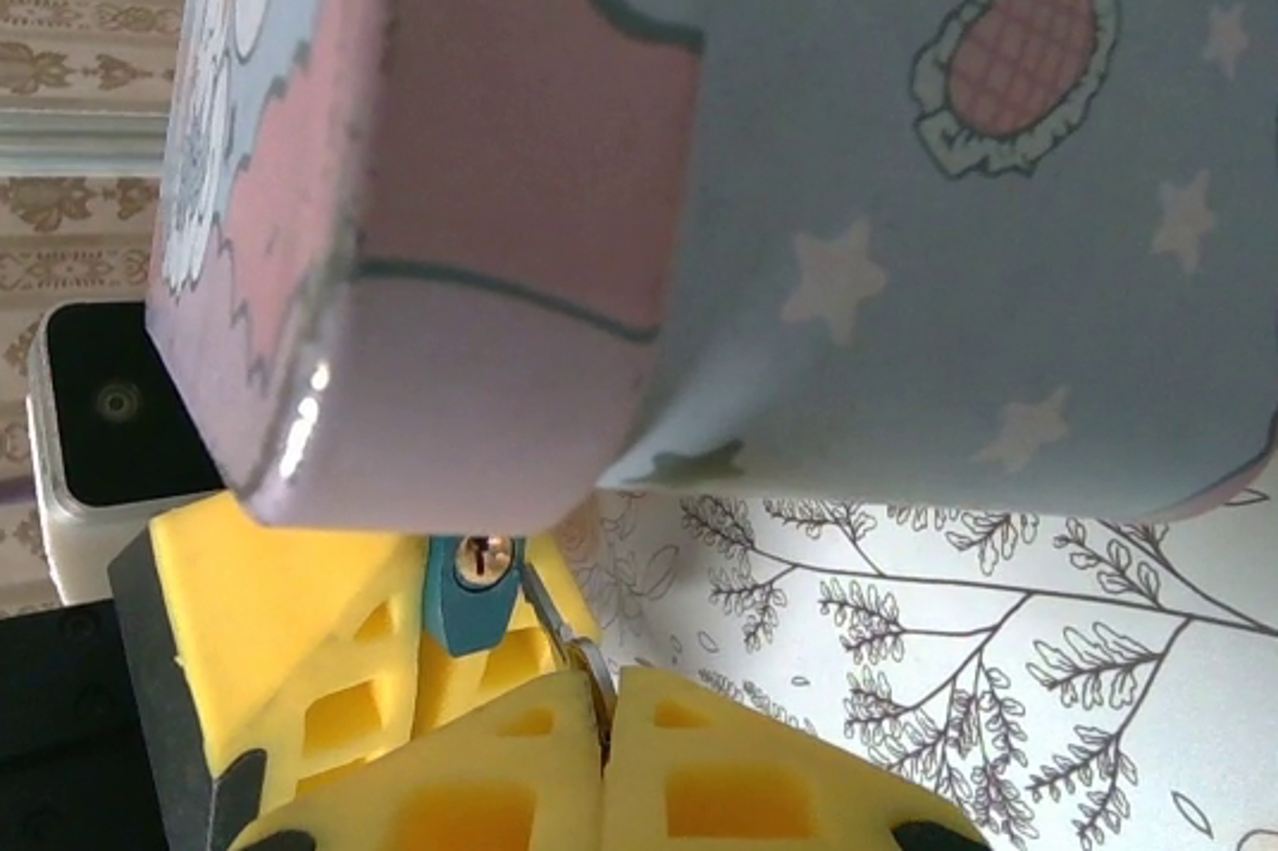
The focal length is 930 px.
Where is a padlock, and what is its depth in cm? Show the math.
Location: (463, 599)
Opposite edges: (425, 595), (516, 601)
Size in the image = sqrt((516 - 425)^2 + (601 - 595)^2) = 91 px
Physical size: about 1.1 cm
Depth = focal length * physical size / size in the image = 930 * 1.1 / 91 = 11.2 cm
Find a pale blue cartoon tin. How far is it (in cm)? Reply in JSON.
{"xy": [940, 151], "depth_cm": 5.4}
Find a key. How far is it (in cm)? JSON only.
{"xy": [549, 628], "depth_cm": 12.5}
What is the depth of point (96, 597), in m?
0.184
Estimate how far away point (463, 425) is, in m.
0.051
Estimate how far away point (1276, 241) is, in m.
0.063
